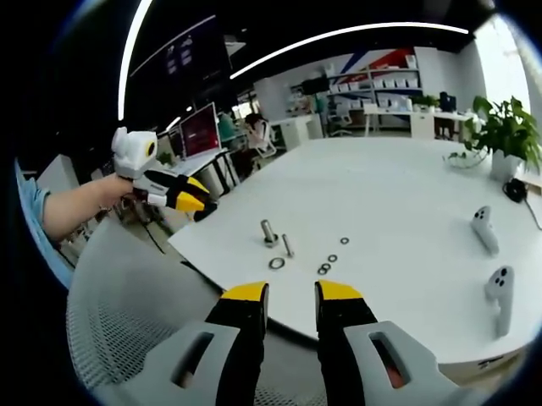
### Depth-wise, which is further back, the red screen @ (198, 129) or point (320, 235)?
The red screen @ (198, 129)

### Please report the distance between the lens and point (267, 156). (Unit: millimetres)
Approx. 2698 mm

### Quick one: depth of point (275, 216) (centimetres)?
Approx. 53.1 cm

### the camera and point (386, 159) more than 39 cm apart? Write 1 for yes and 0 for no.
1

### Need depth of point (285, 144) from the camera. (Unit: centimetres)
Approx. 376.9 cm

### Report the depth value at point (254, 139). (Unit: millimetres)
Approx. 2605 mm

